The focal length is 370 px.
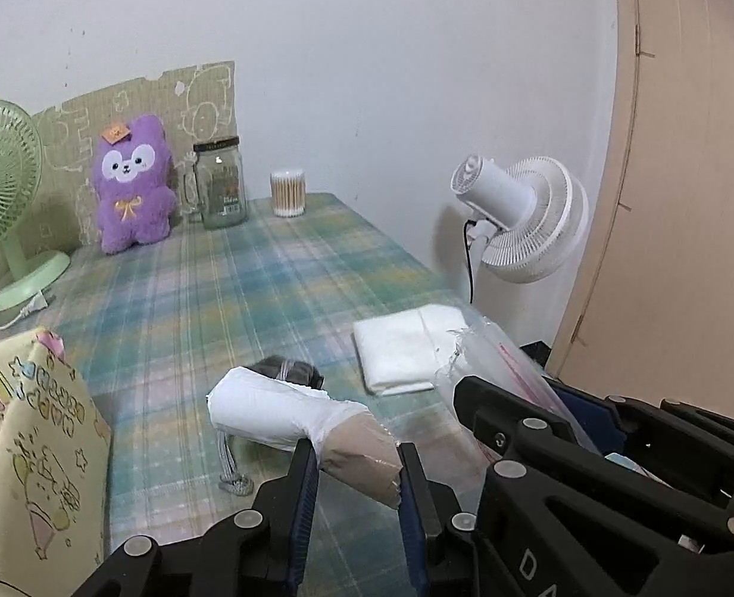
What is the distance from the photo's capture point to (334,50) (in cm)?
57.9

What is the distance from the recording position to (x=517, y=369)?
12.5 cm

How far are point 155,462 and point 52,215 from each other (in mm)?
597

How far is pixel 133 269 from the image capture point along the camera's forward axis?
0.43m

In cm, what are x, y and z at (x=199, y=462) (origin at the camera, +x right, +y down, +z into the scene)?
(-10.5, 10.0, 19.6)

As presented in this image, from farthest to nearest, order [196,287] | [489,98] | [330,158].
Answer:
[489,98], [330,158], [196,287]

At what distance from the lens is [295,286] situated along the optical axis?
1.253 ft

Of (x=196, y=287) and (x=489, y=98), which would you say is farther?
(x=489, y=98)

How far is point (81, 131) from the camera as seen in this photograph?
448 millimetres

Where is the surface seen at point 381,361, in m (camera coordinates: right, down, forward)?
(0.010, 0.044, 0.253)

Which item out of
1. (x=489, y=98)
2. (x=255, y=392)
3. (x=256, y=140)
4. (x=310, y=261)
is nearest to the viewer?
(x=255, y=392)

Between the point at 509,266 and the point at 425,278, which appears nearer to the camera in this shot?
the point at 425,278

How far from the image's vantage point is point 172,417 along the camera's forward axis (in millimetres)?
225

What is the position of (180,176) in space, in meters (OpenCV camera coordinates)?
(-0.329, -0.232, 0.578)

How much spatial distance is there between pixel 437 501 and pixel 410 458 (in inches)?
0.91

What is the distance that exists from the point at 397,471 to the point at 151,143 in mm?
608

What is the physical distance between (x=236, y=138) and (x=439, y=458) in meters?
0.51

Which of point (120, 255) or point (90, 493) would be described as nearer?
point (90, 493)

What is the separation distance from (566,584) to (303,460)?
8.0 centimetres

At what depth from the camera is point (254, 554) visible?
0.203 ft

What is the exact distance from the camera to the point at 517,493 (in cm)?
5.8

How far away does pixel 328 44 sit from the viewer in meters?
0.57

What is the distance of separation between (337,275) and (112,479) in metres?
0.30
